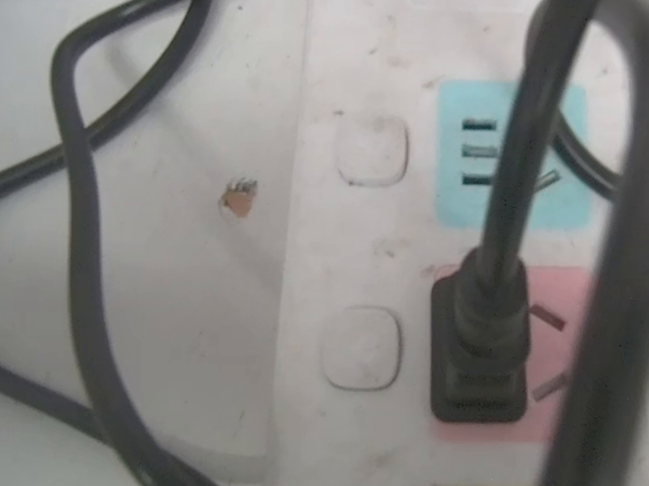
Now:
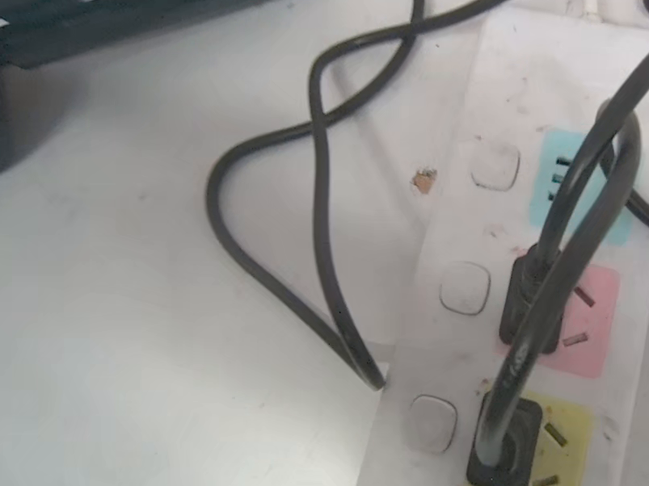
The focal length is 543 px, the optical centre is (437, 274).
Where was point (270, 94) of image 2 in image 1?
out of view
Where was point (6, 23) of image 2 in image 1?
out of view
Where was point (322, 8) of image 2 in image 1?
out of view
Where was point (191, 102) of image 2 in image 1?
out of view
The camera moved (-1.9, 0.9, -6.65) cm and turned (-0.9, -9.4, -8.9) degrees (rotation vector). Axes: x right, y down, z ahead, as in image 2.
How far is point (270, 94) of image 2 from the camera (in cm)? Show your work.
Same point in image 1: out of view, so can't triangulate
Estimated depth: about 24.3 cm
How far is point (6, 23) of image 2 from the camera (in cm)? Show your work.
Same point in image 1: out of view, so can't triangulate
Estimated depth: about 22.0 cm
